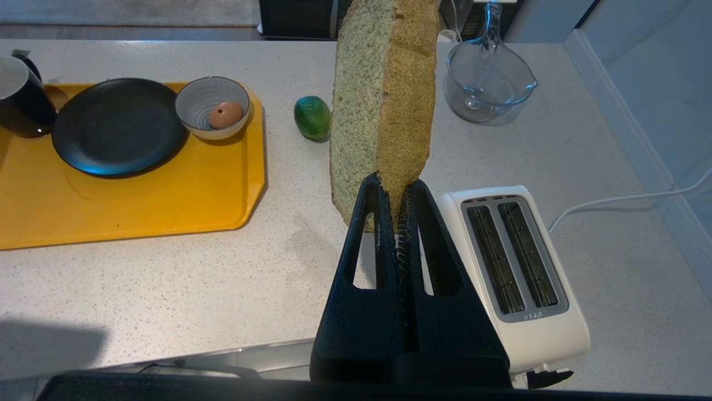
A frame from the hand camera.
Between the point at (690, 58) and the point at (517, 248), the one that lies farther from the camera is the point at (690, 58).
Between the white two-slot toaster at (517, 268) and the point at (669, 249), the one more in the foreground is the white two-slot toaster at (517, 268).
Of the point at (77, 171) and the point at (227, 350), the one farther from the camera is the point at (77, 171).
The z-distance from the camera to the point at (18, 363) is 0.451 meters.
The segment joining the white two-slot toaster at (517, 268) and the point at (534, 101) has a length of 0.529 meters.
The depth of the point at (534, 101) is 0.802 meters.
